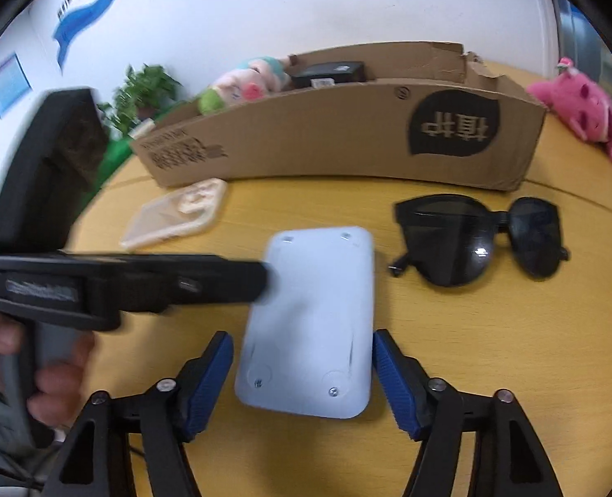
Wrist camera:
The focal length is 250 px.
i need the depth for the long cardboard box near <342, 138>
Measure in m. A rough figure will do.
0.18m

Say the depth of the wooden table near <486, 352>. Measure in m. A rough figure will do.
0.10m

How much distance separates the camera from the point at <285, 352> in m? A rough figure will do.
0.11m

How far is it from the wooden table near <486, 352> over to the long cardboard box near <342, 138> in m? A rough figure will do.
0.17m

When you look at this photo, can you tell me which of the two, the point at <429, 390> or the point at <493, 254>, is positioned farther away from the camera that took it?
the point at <493, 254>

Compute the norm of the vector from the point at <245, 75> to the point at <493, 254>. Measure in m. A rough figure will do.
0.40m

Guess how far the point at <245, 75> is from the lens. Measure in m. A rough figure will do.
0.32m

